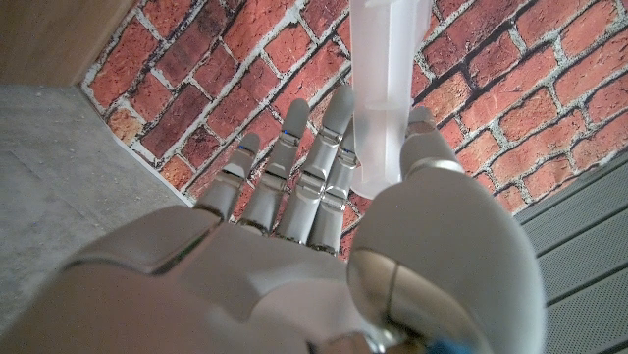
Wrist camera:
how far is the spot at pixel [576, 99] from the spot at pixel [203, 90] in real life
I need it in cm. 74.4 cm.
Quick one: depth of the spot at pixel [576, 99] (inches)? 16.6 in.
